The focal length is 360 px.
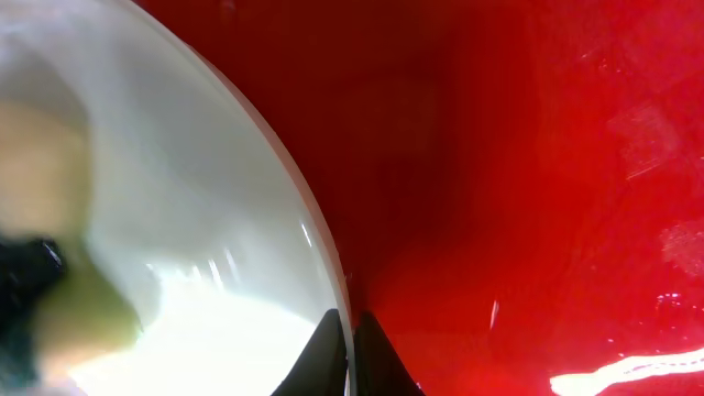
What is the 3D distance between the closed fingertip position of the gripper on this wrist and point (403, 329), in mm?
16

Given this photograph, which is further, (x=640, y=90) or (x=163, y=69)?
(x=163, y=69)

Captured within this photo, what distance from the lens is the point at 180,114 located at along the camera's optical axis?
0.323ft

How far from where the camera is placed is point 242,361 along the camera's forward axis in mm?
118

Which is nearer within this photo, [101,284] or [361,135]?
[361,135]

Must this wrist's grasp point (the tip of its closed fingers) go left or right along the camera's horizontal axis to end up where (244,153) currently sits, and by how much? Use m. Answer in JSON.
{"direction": "left", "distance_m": 0.028}

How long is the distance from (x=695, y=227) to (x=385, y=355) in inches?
2.77

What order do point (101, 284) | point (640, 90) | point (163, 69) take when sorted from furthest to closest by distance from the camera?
point (101, 284), point (163, 69), point (640, 90)

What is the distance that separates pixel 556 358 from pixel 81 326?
156 mm

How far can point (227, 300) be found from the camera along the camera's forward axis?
11.2 cm

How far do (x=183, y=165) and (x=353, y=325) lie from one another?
6.8cm

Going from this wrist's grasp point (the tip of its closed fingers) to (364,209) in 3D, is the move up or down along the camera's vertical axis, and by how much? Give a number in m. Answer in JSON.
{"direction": "up", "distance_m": 0.031}

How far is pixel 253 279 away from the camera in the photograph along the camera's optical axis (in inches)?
4.23

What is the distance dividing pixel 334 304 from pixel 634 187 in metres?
0.078

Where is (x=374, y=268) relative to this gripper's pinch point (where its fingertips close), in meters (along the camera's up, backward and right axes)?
(0.015, -0.001, 0.007)

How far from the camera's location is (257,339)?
114 millimetres

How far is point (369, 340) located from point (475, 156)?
47 millimetres

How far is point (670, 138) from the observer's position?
0.071 m

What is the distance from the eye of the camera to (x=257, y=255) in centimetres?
10.5

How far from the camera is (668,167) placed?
7.2 cm

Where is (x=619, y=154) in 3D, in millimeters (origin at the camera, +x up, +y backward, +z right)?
(9, -74, 57)

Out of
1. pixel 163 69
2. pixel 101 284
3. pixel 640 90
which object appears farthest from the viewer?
pixel 101 284

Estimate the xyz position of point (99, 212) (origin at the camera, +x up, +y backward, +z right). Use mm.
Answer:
(-5, -115, -81)

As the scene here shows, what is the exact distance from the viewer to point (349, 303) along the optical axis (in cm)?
10.1

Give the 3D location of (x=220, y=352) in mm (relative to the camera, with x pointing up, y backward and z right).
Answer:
(-52, -119, -43)

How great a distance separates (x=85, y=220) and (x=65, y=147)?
24mm
